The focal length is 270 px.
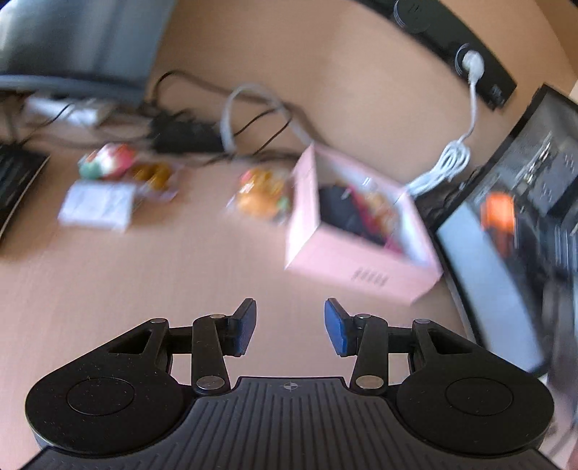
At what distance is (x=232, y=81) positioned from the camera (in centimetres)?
36.0

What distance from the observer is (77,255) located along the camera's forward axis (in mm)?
197

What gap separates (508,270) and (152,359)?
460mm

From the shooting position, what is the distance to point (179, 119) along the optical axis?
1.198 feet

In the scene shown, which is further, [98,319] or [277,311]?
[277,311]

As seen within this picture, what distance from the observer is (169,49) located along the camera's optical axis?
0.308 metres

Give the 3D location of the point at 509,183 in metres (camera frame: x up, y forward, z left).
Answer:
(0.102, 0.370, -0.408)

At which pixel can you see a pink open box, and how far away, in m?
(361, 257), 0.291 m

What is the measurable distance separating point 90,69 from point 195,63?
17.6cm

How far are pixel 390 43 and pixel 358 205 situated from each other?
0.270 metres

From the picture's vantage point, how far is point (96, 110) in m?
0.304

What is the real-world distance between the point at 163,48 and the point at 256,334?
16.41 inches

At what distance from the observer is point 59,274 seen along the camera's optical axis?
0.177 m

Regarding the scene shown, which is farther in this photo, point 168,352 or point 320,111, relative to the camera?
point 320,111

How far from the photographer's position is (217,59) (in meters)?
0.332

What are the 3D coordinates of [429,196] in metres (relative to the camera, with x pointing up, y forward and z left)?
(0.088, 0.509, -0.294)

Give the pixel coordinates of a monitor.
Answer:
(513,217)

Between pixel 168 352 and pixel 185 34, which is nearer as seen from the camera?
pixel 168 352

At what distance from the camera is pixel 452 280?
413mm
